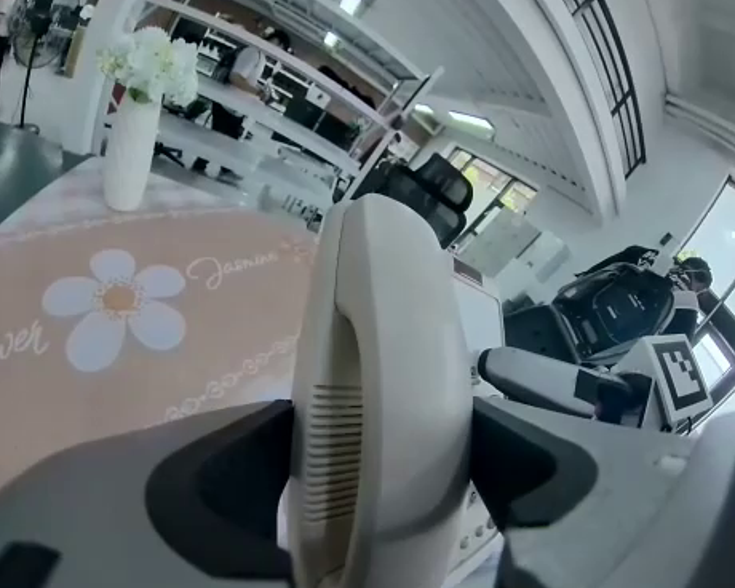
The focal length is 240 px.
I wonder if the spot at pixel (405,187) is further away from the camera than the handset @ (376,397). yep
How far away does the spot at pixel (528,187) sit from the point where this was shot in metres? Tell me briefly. Roughly 3.58 m from the viewpoint.
